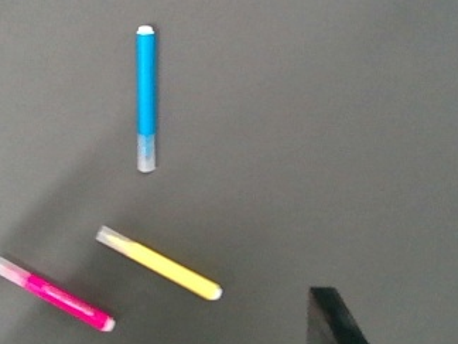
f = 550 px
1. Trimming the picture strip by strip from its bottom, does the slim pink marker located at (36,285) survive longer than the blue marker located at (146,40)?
No.
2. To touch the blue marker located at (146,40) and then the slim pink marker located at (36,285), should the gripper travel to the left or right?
Left.
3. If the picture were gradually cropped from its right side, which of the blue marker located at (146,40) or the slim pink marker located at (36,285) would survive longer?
The slim pink marker.
